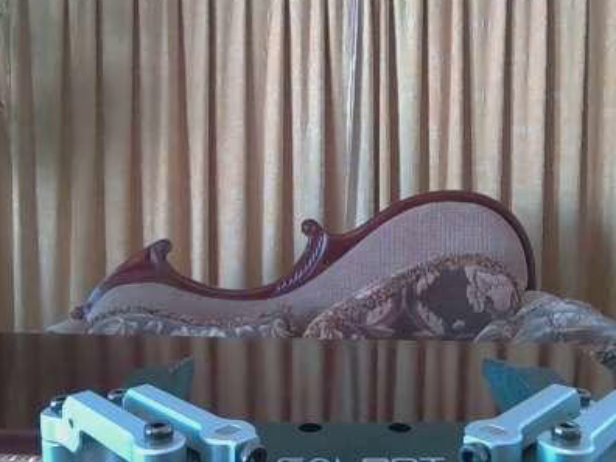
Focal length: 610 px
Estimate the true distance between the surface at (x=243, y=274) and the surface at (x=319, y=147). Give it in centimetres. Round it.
68
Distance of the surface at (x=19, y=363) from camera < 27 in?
No.
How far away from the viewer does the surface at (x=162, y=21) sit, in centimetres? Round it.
280
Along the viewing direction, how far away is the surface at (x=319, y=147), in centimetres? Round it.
274
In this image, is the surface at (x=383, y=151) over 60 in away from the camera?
Yes.
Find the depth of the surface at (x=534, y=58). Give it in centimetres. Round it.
272
